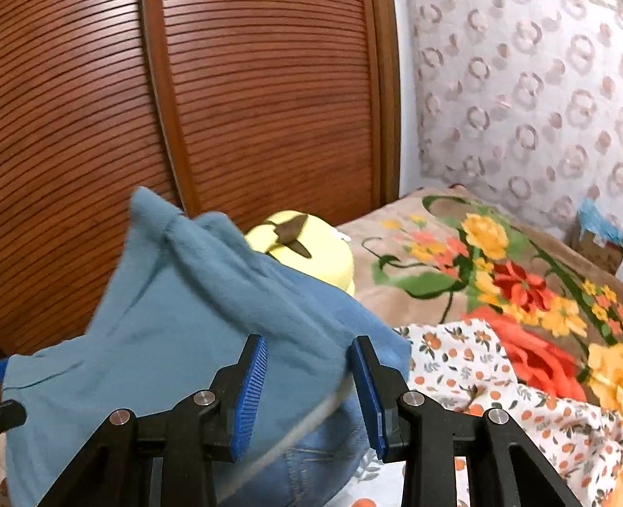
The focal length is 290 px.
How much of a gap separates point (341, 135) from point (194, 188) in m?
0.523

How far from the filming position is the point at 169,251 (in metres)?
0.181

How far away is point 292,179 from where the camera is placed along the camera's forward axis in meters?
0.926

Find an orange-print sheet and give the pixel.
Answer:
(474, 363)

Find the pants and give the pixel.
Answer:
(180, 325)

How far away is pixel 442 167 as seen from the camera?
5.939 ft

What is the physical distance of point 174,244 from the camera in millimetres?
177

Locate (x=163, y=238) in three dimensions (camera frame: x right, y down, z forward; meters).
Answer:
(-0.098, -0.011, 0.182)

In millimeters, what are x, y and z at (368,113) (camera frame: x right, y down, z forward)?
(207, -513, 1000)

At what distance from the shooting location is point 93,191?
0.553 meters

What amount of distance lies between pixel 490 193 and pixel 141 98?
1.792 metres

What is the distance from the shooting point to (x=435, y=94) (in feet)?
5.271

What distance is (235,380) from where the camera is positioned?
0.088 m

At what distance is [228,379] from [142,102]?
0.706m

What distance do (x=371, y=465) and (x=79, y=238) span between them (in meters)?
0.740

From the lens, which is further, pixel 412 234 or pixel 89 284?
pixel 412 234

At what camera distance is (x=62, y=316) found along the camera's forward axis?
57.5 cm

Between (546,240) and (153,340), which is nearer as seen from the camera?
(153,340)

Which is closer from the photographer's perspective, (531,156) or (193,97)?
(193,97)
